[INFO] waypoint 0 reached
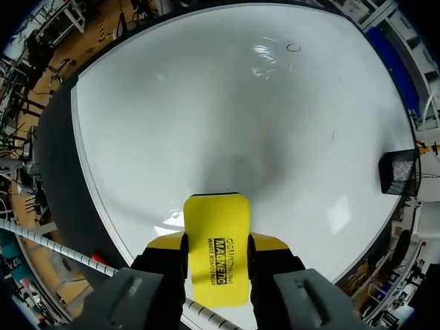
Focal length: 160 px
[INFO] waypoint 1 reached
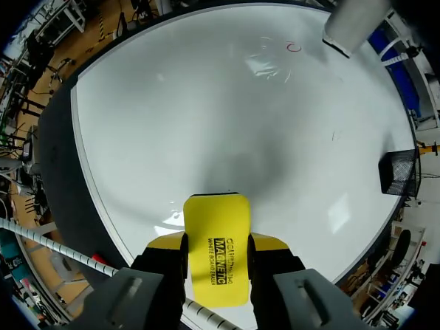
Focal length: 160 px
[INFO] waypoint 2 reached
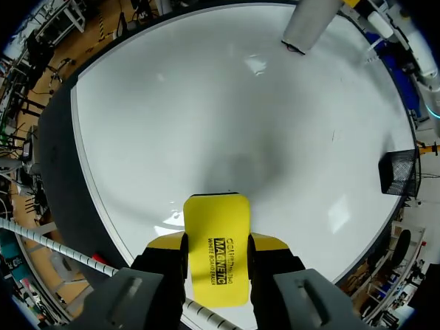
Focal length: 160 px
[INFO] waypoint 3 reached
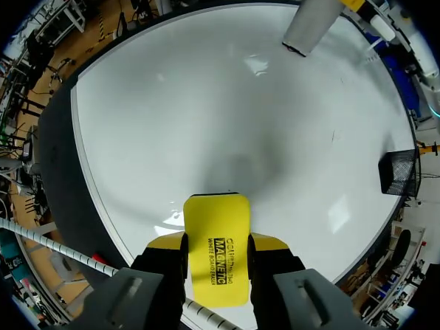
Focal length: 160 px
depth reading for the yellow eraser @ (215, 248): 4.0 inches
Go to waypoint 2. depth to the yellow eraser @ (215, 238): 4.1 inches
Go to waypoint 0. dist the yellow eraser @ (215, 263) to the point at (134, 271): 2.4 inches
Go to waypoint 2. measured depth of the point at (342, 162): 7.1 inches
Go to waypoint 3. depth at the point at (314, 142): 7.1 inches
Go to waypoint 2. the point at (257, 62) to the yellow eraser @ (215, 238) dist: 8.7 inches
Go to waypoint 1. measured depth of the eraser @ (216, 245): 4.0 inches
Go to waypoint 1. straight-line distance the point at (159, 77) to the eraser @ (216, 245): 8.1 inches
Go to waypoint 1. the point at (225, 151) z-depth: 6.8 inches
